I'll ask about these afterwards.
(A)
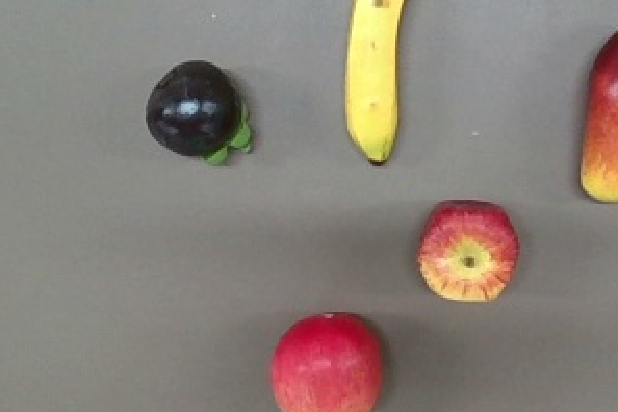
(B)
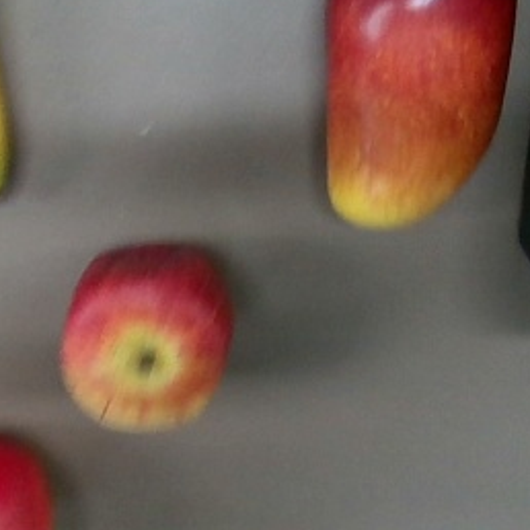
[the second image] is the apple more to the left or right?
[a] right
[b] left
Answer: b
